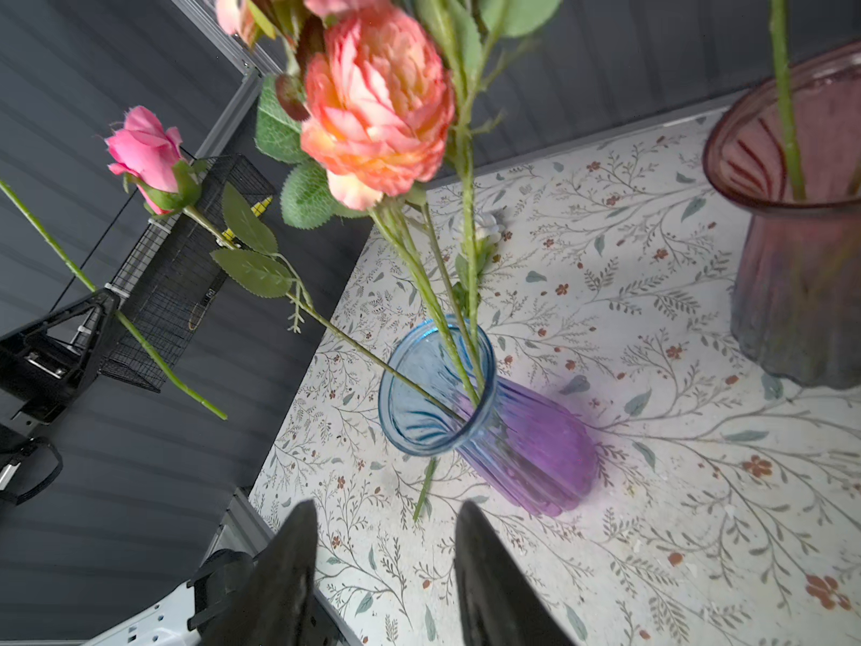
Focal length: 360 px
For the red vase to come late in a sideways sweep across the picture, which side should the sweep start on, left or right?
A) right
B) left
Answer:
B
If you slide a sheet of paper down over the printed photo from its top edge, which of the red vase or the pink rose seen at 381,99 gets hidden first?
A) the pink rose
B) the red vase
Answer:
A
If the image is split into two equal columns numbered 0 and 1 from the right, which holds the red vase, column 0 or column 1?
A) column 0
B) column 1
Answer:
A
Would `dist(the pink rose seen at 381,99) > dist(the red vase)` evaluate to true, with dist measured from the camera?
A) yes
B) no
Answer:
B
